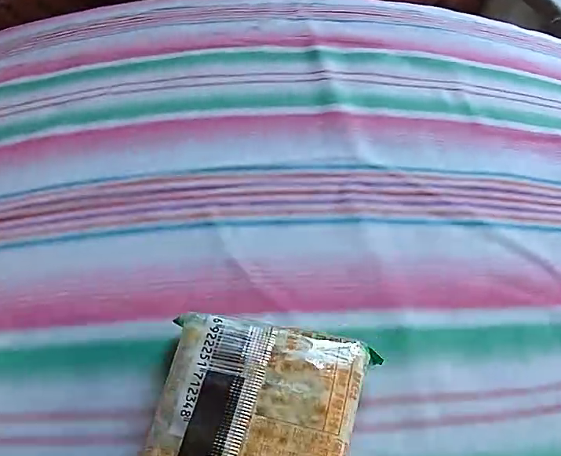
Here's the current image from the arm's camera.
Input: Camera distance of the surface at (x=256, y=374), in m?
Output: 0.115 metres
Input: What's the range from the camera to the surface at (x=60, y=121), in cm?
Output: 22.4 centimetres
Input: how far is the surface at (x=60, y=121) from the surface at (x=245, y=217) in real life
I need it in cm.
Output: 11.8 centimetres
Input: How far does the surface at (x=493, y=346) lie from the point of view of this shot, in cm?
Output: 14.9 centimetres
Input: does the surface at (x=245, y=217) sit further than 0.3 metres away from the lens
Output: no
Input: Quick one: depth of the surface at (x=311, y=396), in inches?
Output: 4.4 inches
